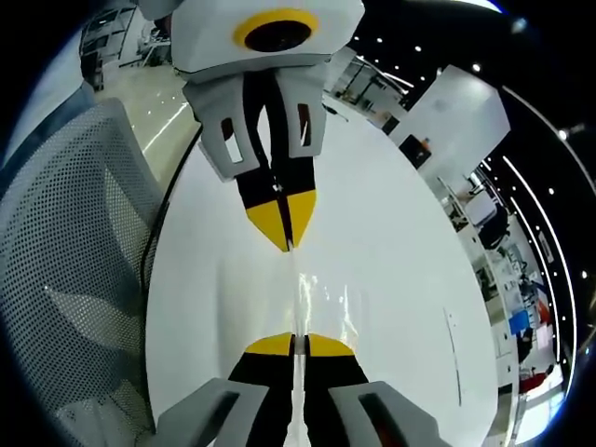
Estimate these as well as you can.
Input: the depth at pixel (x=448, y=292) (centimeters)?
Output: 43.0 centimeters.
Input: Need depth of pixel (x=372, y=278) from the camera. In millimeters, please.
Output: 309 millimeters.
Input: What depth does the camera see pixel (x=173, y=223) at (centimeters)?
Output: 20.5 centimeters.
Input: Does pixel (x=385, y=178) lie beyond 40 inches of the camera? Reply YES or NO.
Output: NO.
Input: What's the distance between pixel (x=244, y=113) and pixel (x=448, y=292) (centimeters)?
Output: 62.1 centimeters.
